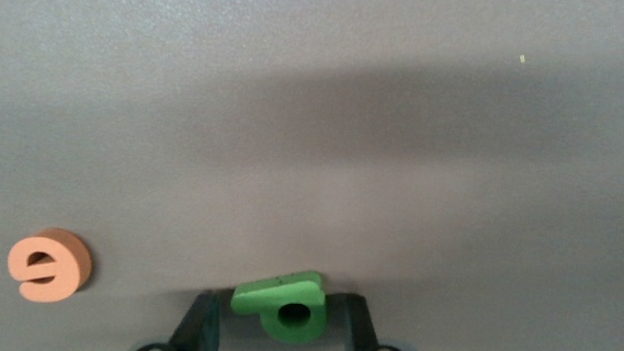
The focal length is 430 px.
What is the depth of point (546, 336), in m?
0.158
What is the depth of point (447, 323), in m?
0.157
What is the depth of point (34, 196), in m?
0.150
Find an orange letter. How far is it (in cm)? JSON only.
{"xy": [52, 262], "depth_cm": 14.7}
